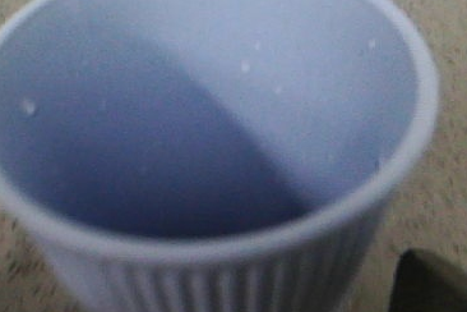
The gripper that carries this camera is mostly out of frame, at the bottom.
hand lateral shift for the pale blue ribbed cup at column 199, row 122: 1.0 centimetres right
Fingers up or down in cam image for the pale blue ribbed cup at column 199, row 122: up
